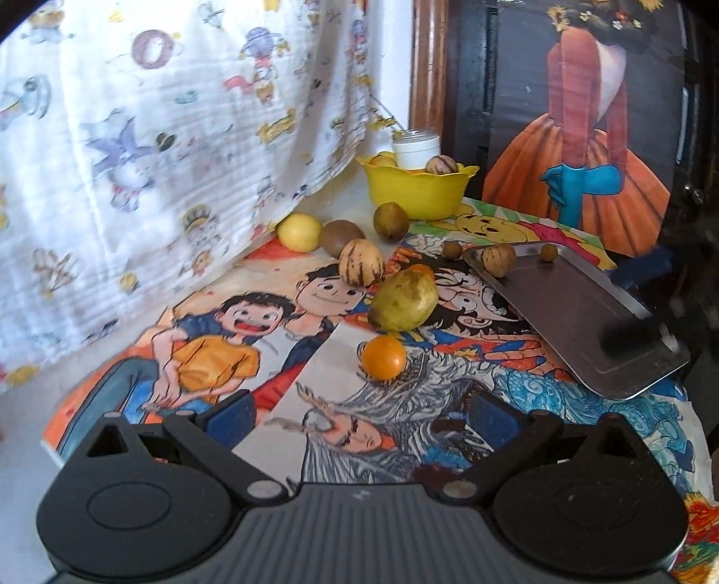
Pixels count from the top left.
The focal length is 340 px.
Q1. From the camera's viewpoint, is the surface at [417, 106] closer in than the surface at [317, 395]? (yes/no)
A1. No.

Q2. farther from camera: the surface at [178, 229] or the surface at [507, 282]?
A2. The surface at [507, 282].

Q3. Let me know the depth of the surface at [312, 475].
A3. 6.8 in.

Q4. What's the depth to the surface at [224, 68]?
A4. 8.1 in.

